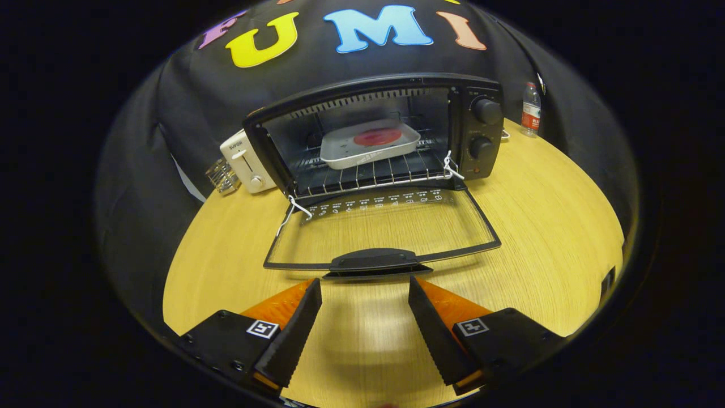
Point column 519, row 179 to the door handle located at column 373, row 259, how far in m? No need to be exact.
0.31 m
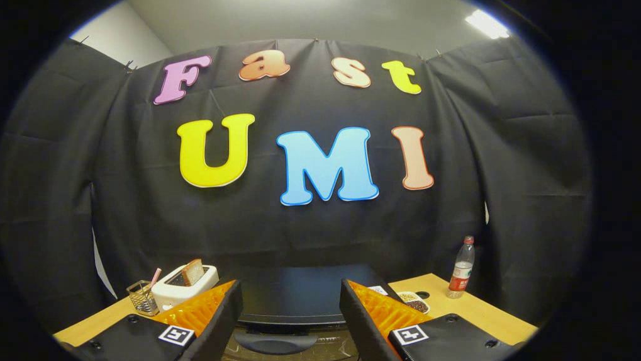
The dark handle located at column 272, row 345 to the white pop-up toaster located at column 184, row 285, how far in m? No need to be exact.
0.31 m
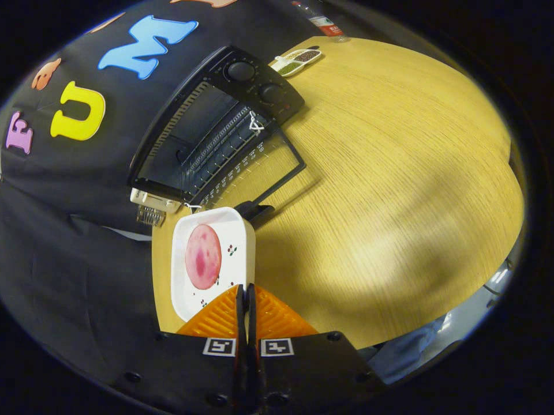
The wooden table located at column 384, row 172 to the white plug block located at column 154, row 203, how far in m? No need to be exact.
0.54 m
